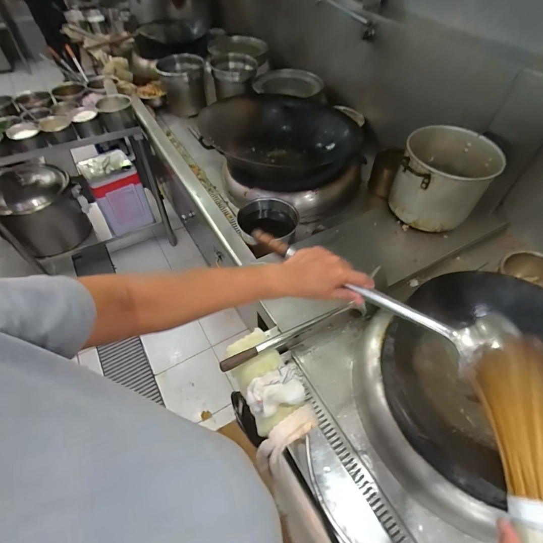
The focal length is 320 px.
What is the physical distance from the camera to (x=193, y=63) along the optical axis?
1.454 metres

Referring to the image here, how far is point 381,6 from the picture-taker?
1215mm

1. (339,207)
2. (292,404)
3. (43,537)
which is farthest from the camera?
(339,207)

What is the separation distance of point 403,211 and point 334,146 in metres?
0.334

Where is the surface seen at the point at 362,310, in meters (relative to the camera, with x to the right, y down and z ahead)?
(0.245, 0.106, 0.852)

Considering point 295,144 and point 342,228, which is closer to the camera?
point 342,228

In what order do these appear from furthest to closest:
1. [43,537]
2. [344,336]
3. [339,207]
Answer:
[339,207]
[344,336]
[43,537]

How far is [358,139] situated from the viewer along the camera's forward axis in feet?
3.433

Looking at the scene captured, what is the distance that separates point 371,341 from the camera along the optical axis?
0.762 meters

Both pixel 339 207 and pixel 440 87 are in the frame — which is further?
pixel 440 87

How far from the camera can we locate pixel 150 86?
1.527 meters

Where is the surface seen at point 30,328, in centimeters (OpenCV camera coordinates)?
(-21.0, 5.0, 27.6)

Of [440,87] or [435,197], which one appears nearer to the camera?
[435,197]

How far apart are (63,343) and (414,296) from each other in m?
0.656

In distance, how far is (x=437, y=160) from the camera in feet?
3.370

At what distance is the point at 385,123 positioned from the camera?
5.872 feet

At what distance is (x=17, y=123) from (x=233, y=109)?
902 millimetres

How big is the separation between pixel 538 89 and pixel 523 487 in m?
0.953

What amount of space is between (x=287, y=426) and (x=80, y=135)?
4.562ft

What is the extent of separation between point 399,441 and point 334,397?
0.161 meters

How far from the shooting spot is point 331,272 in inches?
19.63

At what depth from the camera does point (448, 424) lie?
23.96 inches

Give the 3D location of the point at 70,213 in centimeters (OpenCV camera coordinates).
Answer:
(-101.4, -29.2, 159.6)
